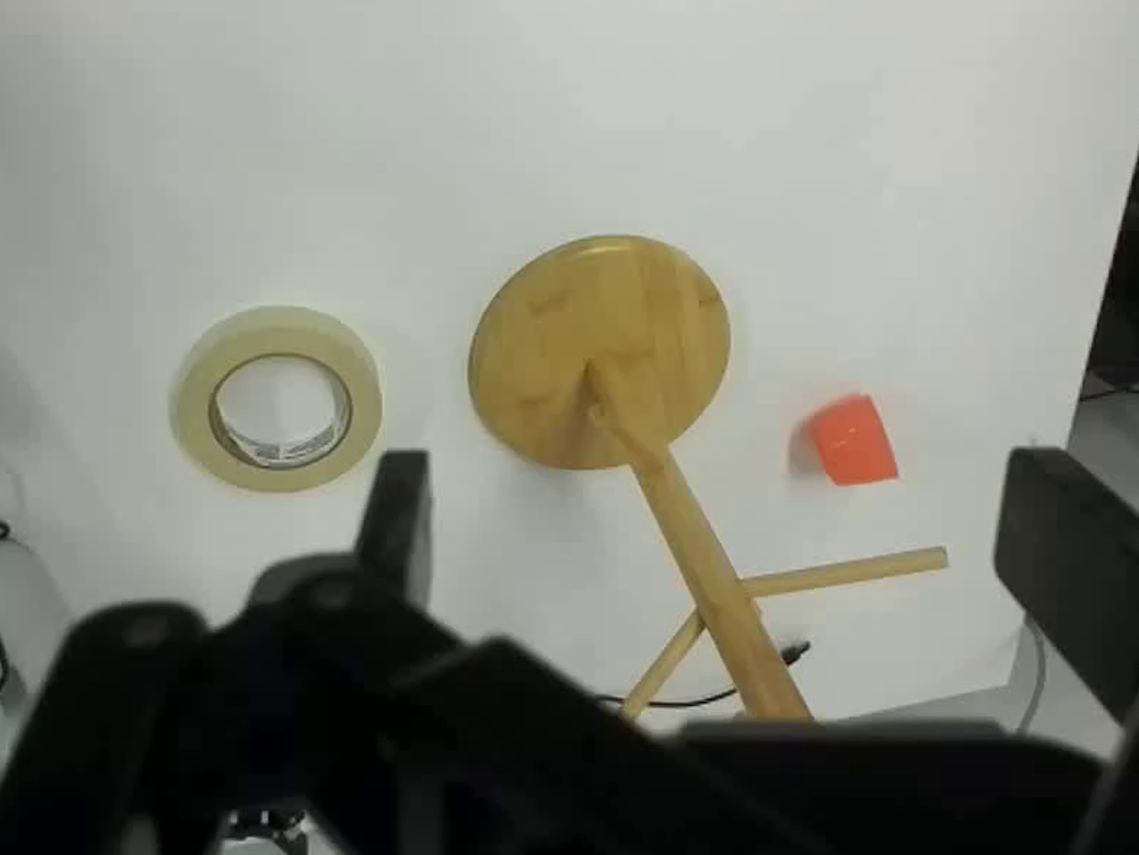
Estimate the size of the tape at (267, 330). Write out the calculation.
Physical span ≈ 11.9 cm
Opposite edges: (172, 399), (380, 399)
Span in the image = 380 - 172 = 208 px
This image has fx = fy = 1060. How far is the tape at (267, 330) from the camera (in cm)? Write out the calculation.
Depth = focal length * physical span / span in the image = 1060 * 11.9 / 208 = 60.6 cm
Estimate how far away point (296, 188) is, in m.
0.568
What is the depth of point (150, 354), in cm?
60.4
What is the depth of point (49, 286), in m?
0.571
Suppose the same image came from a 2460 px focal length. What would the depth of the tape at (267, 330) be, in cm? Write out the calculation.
Depth = focal length * physical span / span in the image = 2460 * 11.9 / 208 = 140.7 cm
